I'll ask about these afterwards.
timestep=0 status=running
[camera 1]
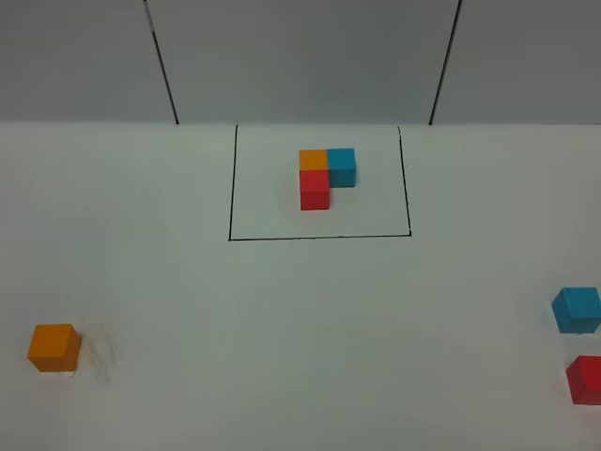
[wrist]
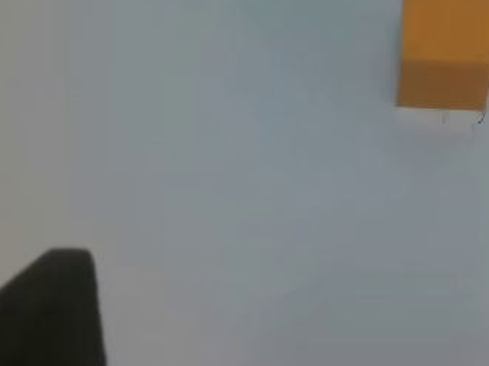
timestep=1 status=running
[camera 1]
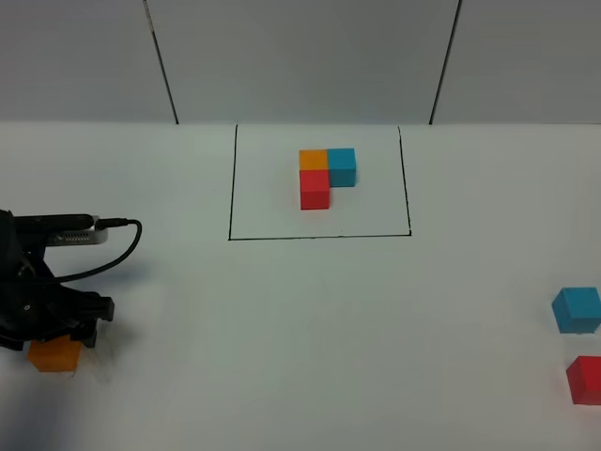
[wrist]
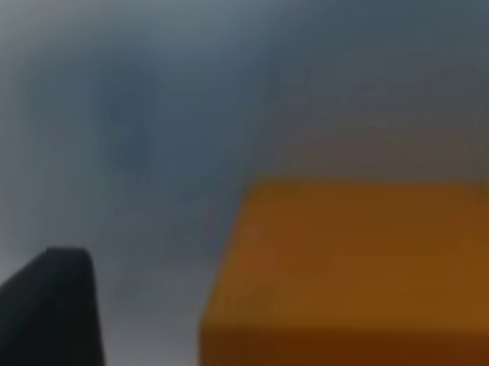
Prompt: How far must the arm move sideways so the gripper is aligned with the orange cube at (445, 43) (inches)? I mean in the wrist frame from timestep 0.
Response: 1.3 inches to the right

